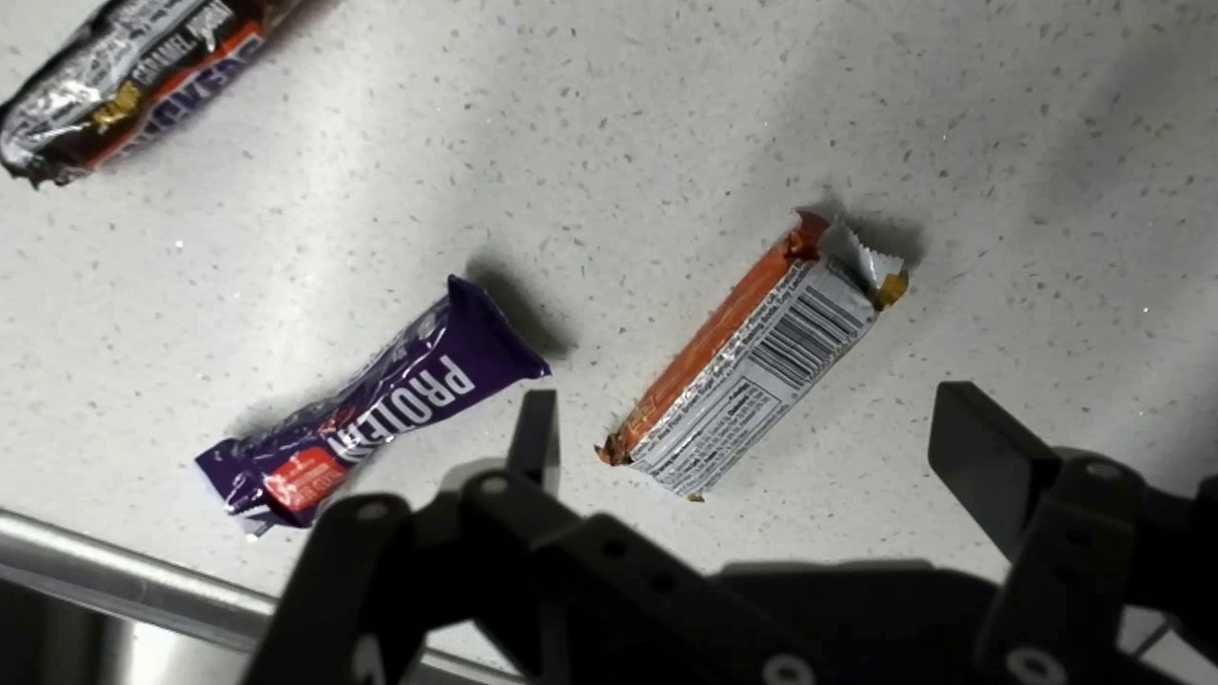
Tell me if the orange-and-silver wrapped bar located at [753, 362] is wider than 0.1 metres.
A) No B) Yes

A

From end to end, how long is the orange-and-silver wrapped bar located at [753, 362]?
A) 0.109 metres B) 0.055 metres

A

From the camera's point of view, which is nearer: the purple wrapped bar located at [381, 410] or the dark brown wrapped bar located at [143, 86]?
A) the dark brown wrapped bar B) the purple wrapped bar

A

